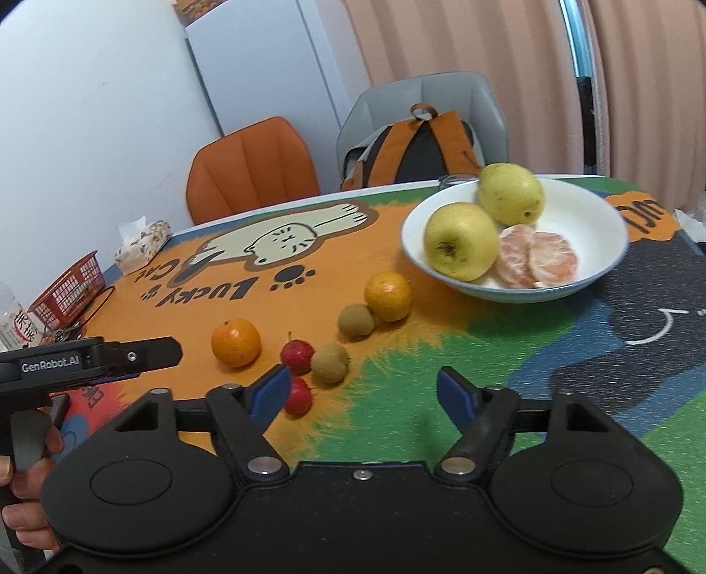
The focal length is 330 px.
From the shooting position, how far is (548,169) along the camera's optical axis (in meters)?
1.30

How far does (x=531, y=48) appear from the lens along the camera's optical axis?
983 millimetres

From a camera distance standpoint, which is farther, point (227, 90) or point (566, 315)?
point (227, 90)

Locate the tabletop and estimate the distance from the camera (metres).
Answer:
(397,362), 0.226 metres

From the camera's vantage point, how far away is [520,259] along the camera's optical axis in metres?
0.23

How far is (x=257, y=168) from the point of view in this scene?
1.07m

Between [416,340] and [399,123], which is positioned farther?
[399,123]

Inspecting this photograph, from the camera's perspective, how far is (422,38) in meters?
1.11

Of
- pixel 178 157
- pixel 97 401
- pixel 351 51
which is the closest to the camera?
pixel 97 401

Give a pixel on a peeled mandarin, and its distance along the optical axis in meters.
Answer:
(536, 256), 0.212 meters

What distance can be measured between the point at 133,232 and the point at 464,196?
0.70 meters

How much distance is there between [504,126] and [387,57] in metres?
0.93

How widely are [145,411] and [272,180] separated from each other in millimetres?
1119

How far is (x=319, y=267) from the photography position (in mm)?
363

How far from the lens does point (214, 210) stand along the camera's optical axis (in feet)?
3.48

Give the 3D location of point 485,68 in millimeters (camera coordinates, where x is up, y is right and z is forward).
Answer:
(970, 536, 1119)

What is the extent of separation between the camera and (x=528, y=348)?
0.20m

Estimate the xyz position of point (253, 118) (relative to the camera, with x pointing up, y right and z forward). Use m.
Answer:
(0.648, -0.409, 1.069)

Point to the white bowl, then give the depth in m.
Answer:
[591, 221], 0.250 m

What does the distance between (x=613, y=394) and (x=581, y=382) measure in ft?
0.08
